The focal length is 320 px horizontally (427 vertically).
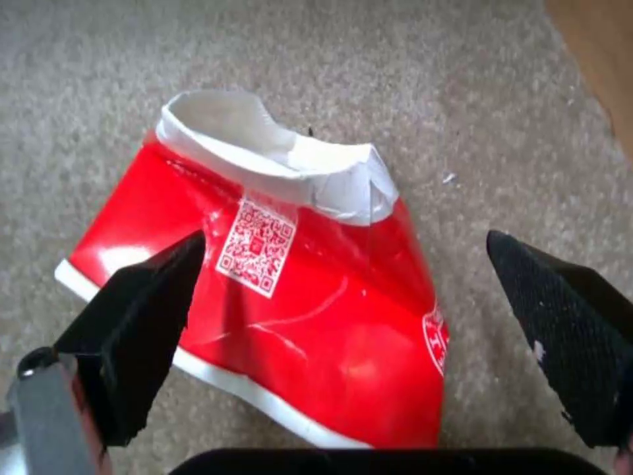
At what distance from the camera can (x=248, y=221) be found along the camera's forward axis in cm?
13.7

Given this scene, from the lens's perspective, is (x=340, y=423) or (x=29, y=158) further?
(x=29, y=158)

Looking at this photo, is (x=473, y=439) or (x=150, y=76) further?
(x=150, y=76)

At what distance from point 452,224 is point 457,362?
0.171 feet

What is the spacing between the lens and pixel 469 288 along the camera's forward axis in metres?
0.15

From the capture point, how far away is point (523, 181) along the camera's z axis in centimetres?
17.2

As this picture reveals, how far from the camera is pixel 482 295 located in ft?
0.50

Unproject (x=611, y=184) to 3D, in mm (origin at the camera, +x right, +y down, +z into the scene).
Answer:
(159, -21, 171)

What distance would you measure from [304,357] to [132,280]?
6.6cm

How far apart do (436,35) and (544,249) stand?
4.66 inches

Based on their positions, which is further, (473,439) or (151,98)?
(151,98)

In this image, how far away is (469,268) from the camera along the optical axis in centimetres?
15.7

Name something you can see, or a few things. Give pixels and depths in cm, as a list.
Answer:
- crushed red-and-white packet (284, 289): 13.1 cm

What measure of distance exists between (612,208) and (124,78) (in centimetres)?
28.3

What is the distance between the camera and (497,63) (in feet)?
0.65

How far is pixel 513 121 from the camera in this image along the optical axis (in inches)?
7.26

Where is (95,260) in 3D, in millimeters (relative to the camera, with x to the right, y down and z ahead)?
(-90, 7, 128)

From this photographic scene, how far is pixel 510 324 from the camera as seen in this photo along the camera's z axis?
14.9 cm
